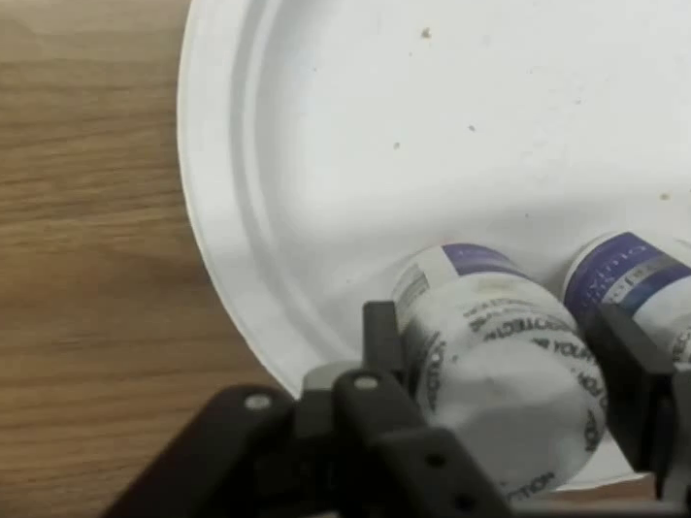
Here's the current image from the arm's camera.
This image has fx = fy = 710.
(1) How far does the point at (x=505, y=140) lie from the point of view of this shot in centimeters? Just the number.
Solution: 21.3
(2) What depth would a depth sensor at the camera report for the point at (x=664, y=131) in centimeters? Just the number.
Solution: 21.1
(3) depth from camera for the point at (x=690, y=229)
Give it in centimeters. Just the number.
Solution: 22.0
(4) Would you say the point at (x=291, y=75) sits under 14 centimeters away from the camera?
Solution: No.
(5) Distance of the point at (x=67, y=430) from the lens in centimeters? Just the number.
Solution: 24.7
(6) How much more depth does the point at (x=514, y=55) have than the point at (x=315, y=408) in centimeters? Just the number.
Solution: 8.1
